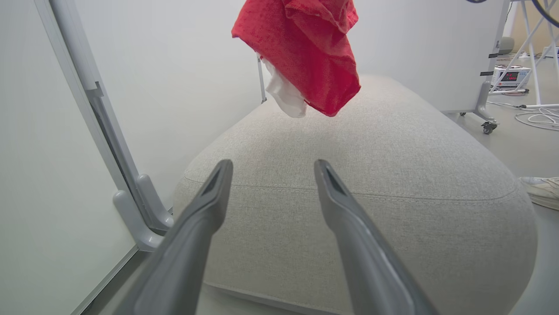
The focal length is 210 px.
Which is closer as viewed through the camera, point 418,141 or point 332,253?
point 332,253

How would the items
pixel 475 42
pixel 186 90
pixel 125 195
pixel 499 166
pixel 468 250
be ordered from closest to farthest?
pixel 468 250
pixel 499 166
pixel 125 195
pixel 186 90
pixel 475 42

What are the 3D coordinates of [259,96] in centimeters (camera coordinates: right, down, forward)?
(-13.9, -38.0, 149.1)

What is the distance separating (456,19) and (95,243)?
5.618 ft

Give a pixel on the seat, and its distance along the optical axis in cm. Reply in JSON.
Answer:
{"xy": [350, 166], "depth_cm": 30.4}

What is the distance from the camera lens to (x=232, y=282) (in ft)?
1.26

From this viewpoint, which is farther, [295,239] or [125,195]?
[125,195]

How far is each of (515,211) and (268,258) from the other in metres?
0.32

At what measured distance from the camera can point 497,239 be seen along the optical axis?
229 millimetres

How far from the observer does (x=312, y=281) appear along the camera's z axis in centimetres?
31.9

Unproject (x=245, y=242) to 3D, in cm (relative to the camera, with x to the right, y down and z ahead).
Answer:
(-5.3, 14.2, 32.9)

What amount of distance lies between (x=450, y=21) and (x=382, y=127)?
1.17 metres

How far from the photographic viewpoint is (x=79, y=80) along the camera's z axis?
44.6 cm

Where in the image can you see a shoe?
(541,190)

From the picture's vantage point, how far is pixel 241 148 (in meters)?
0.40

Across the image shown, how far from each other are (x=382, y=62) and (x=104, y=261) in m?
1.48

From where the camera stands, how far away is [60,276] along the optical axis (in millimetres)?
401

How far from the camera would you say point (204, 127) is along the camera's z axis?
882mm

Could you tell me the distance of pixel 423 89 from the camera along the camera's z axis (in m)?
1.24
